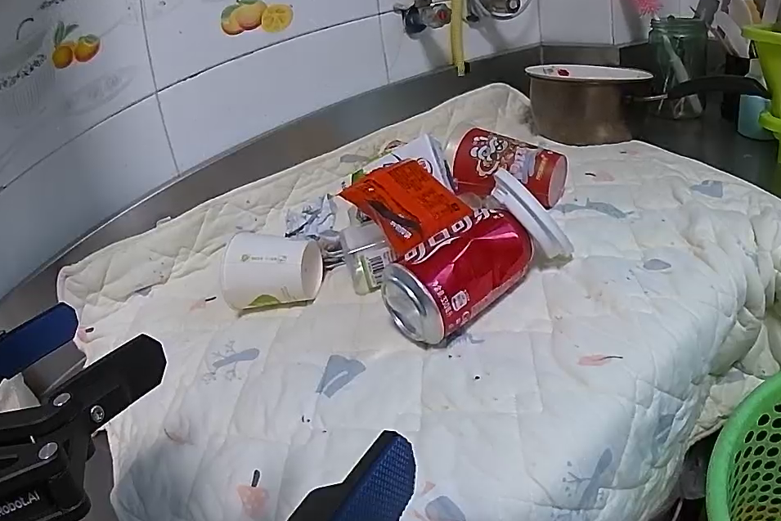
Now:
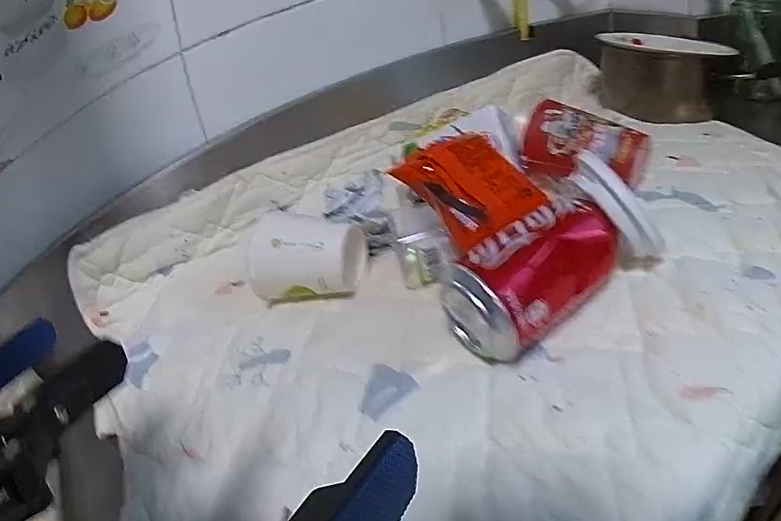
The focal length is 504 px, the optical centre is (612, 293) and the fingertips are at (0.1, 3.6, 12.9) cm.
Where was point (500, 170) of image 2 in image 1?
[431, 189]
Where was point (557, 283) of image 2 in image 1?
[477, 277]
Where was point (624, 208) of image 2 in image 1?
[533, 215]
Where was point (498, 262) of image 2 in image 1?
[423, 259]
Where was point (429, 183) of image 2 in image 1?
[372, 201]
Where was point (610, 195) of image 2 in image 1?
[521, 204]
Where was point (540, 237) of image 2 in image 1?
[460, 239]
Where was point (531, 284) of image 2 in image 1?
[453, 277]
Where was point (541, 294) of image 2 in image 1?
[463, 286]
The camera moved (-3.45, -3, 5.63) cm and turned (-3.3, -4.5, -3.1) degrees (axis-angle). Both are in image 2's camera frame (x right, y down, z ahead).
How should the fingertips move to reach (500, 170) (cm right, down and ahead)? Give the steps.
Match in image 1: (431, 189)
Lens distortion: too large to triangulate
Depth by eye ≈ 34.8 cm
Right of the camera ≈ -8.1 cm
Down from the camera ≈ -8.9 cm
From the fingertips = (right, down, depth) - fingertips = (-8.1, -8.9, 34.8) - (0.1, 3.6, 12.9) = (-8.2, -12.5, 21.9) cm
Would closing now pinch that exact spot? no
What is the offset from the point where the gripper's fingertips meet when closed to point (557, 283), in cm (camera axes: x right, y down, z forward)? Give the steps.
Match in image 1: (477, 277)
Lens distortion: small
Without the rotation = (477, 277) rotated by (3.3, 4.5, 3.1) degrees = (520, 242)
Disparity in y = 242 - 283 = -41 px
Pixels from centre = 242 - 293 = -51 px
Depth = (focal length · move down - pixels from centre · move ahead) / disparity = (504 · (-3) - (-51) · 5.63) / (-41) = (-1512 - (-287.13)) / (-41) = -1224.87 / (-41) = 29.9 cm
Right of the camera = (x - centre x) · depth / focal length = (557 - 612) · 29.9 / 504 = -3.3 cm
Down from the camera = (y - centre y) · depth / focal length = (283 - 293) · 29.9 / 504 = -0.6 cm
From the fingertips = (right, down, depth) - fingertips = (-3.3, -0.6, 29.9) - (0.1, 3.6, 12.9) = (-3.4, -4.2, 17.0) cm
Would closing now pinch that exact spot? no
